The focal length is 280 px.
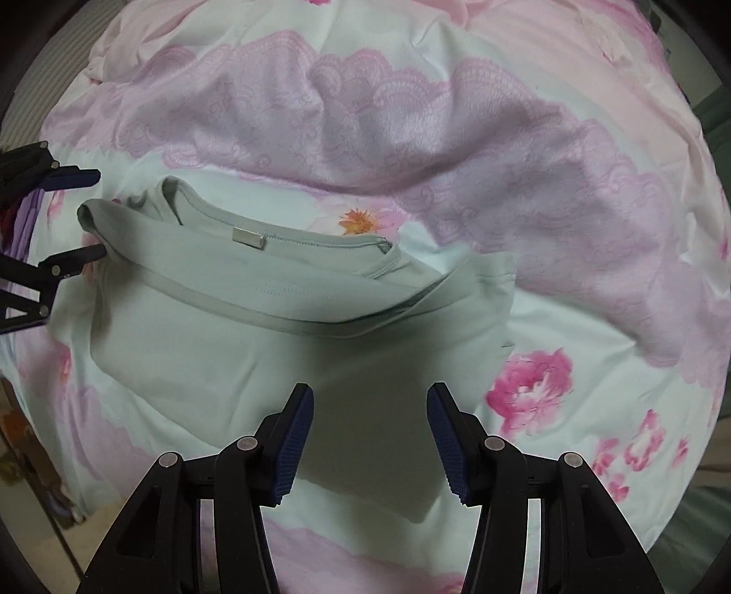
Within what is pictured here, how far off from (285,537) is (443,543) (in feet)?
0.447

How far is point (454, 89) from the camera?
0.109 m

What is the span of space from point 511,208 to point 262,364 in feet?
0.589

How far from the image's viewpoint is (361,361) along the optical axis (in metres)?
0.168

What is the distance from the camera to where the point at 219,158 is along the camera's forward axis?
0.173 m

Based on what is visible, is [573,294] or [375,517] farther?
[375,517]

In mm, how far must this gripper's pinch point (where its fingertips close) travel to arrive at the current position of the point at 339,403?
47

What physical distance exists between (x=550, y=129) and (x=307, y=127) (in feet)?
0.472

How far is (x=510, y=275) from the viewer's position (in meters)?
0.152

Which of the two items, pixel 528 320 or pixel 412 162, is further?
pixel 528 320

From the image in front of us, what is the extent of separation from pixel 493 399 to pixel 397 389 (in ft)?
0.216

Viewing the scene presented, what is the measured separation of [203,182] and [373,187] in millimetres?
132

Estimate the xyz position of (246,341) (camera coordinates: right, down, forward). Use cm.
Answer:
(-7.9, 1.8, 16.9)

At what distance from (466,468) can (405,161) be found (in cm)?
15.3

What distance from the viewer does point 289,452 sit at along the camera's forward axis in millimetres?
81

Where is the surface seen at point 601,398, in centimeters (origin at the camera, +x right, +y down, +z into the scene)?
(18.6, 6.8, 16.1)

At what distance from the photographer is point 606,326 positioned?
151 mm

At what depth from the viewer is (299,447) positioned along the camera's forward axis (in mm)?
91

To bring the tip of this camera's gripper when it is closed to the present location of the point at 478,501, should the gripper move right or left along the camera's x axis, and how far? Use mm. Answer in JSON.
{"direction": "right", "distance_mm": 30}

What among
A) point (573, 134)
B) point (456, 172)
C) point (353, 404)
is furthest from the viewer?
point (353, 404)

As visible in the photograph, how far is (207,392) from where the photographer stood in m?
0.170

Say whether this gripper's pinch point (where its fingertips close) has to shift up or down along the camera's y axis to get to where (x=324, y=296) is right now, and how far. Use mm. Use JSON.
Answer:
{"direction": "up", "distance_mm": 47}

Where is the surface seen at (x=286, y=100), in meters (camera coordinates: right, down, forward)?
(-0.054, -0.138, 0.139)

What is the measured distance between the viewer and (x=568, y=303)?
6.20 inches

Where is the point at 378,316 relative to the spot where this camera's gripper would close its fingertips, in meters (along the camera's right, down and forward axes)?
(0.005, -0.035, 0.036)

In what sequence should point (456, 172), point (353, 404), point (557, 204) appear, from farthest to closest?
1. point (353, 404)
2. point (456, 172)
3. point (557, 204)

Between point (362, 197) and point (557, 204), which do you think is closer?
point (557, 204)
